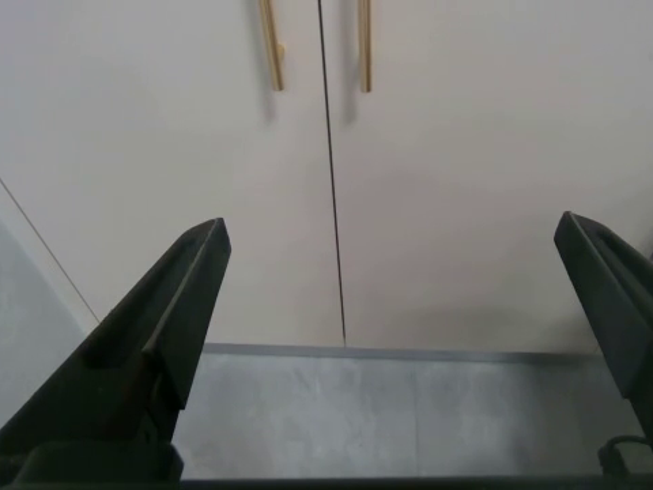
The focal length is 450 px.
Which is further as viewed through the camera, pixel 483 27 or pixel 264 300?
pixel 264 300

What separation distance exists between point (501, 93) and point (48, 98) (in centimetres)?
41.5

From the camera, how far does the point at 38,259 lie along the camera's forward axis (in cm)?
59.0

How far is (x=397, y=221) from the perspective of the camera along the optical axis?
0.500m

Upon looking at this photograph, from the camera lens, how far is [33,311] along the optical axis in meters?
0.600

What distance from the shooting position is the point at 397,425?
68.6cm

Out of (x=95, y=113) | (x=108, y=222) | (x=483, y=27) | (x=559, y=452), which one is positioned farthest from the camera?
(x=559, y=452)

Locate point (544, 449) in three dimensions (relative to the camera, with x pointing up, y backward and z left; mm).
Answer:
(-310, -641, -331)

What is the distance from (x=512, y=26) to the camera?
0.352m

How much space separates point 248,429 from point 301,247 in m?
0.347

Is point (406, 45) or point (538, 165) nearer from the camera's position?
point (406, 45)

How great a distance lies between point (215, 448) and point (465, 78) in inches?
24.64

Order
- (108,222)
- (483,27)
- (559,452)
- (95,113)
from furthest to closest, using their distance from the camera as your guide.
(559,452)
(108,222)
(95,113)
(483,27)

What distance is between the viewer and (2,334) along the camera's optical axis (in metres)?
0.560

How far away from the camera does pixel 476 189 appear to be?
1.523 ft

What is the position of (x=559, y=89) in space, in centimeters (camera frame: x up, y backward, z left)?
(14.0, -38.4, -21.0)

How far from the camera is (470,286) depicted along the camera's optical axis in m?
0.569

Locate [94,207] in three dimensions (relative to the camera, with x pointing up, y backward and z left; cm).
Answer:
(4.2, -51.8, 25.6)

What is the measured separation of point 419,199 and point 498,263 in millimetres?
147

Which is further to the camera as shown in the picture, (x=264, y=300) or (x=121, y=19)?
(x=264, y=300)

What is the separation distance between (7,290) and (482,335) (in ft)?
2.043

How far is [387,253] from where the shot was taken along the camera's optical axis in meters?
0.537

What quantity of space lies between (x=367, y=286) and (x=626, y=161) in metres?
0.323
